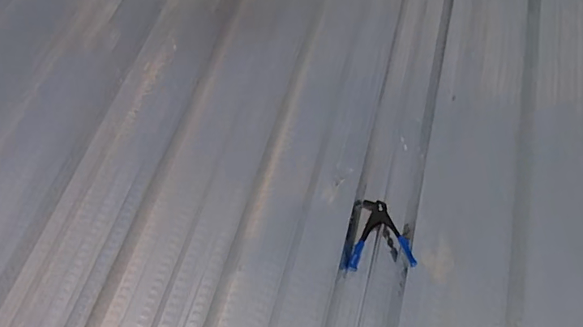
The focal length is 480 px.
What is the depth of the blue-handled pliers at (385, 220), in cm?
152.3
